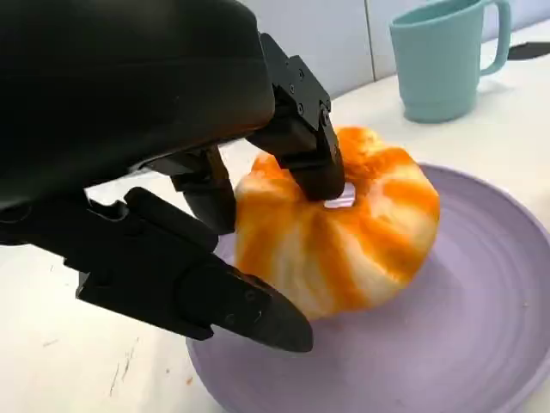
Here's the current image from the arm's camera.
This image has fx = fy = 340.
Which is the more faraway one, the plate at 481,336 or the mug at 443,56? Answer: Farther: the mug
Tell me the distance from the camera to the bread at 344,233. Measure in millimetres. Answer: The camera is 154 mm from the bread at 344,233.
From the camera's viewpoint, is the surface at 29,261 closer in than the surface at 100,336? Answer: no
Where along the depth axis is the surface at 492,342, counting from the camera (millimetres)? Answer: The camera is 158 mm from the surface at 492,342.
